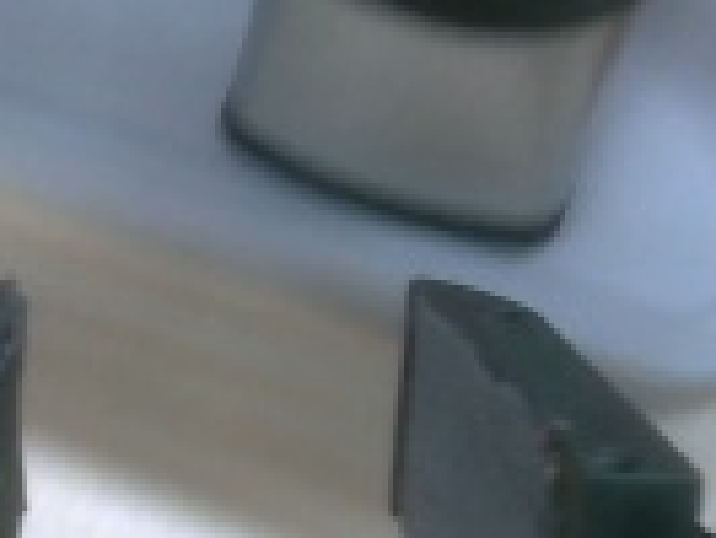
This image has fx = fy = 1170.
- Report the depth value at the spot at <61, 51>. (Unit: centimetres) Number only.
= 18.1
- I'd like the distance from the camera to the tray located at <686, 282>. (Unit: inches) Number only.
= 6.8
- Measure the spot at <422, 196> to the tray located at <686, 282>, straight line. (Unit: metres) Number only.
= 0.038
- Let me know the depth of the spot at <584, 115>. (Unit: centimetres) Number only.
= 15.9
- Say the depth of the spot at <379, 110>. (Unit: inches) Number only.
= 6.2
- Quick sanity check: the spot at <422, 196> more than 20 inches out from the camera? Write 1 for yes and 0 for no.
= 0
